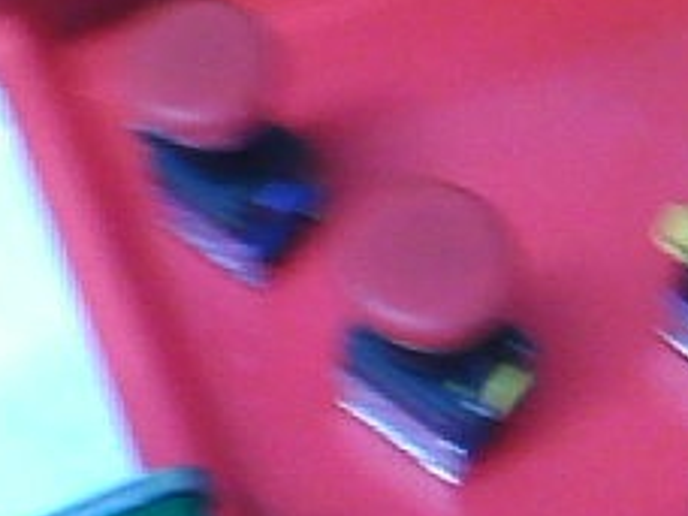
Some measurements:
<question>Which horizontal direction must the red button cap at (203, 52) itself travel to be centred in the picture?</question>
<answer>right</answer>
<question>In the robot's view, is the red button cap at (203, 52) wider than 2.6 inches?</question>
<answer>nope</answer>
<question>Please say whether the red button cap at (203, 52) appears left or right of the dark red mushroom-head push button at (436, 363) in the photo.</question>
<answer>left</answer>
<question>To get the dark red mushroom-head push button to the red button cap at (203, 52), which way does it have to go in the frame: down or up?</question>
<answer>up</answer>
